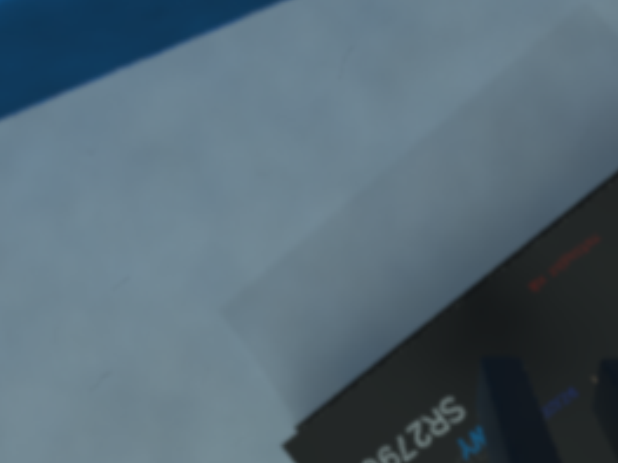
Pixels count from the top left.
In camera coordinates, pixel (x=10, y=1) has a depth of 28.2 cm.
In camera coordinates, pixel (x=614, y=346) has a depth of 19.4 cm.
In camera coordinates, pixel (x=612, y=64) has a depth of 21.3 cm.
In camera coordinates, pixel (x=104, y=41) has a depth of 34.7 cm.
